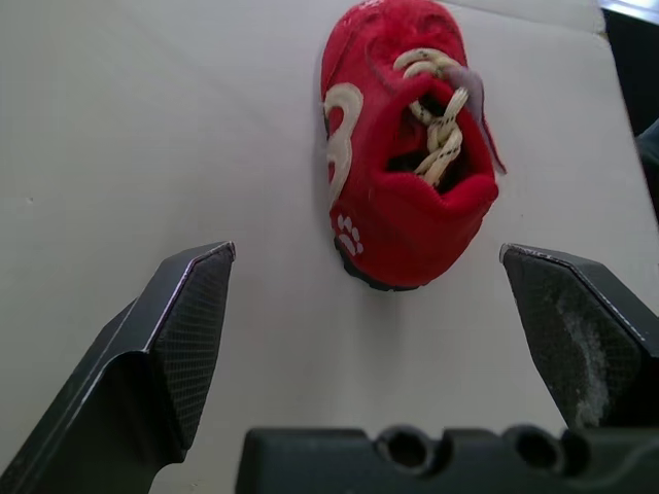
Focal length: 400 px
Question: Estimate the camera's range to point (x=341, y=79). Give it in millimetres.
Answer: 174mm.

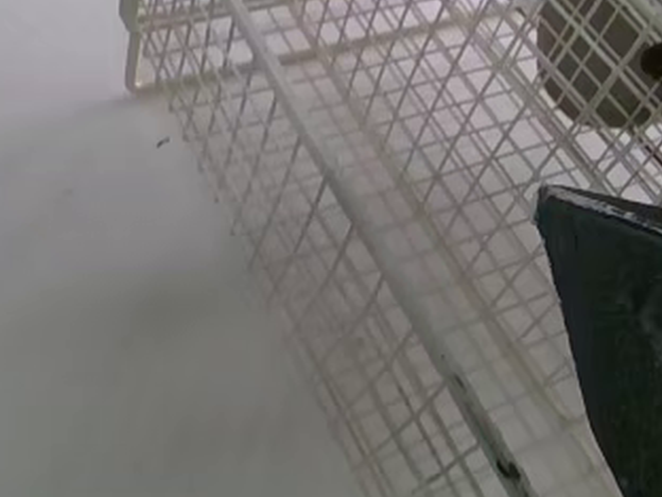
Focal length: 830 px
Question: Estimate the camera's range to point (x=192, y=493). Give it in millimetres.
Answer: 243mm.

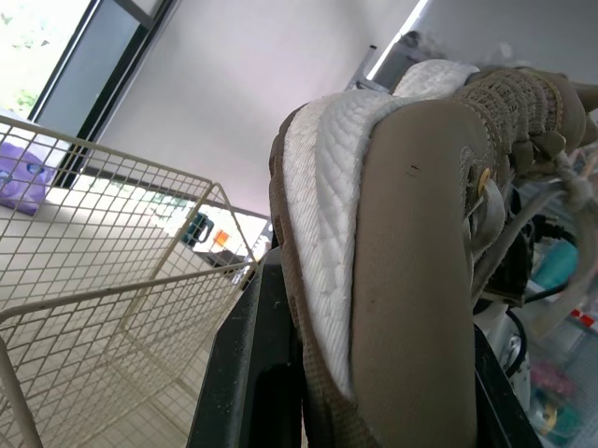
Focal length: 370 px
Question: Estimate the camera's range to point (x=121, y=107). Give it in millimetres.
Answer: 968mm.

